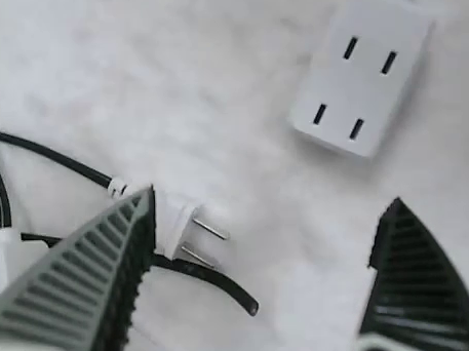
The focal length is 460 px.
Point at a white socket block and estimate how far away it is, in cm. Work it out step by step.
Pixel: (362, 72)
Edges: (321, 49), (406, 91)
Size in the image = sqrt((406 - 321)**2 + (91 - 49)**2) = 95 px
Actual size ~ 2.9 cm
Depth = focal length * actual size / size in the image = 460 * 2.9 / 95 = 14.0 cm
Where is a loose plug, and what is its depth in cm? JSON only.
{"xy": [173, 225], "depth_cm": 18.4}
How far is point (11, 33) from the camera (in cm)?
20.8
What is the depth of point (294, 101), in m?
0.168
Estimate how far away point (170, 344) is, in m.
0.202
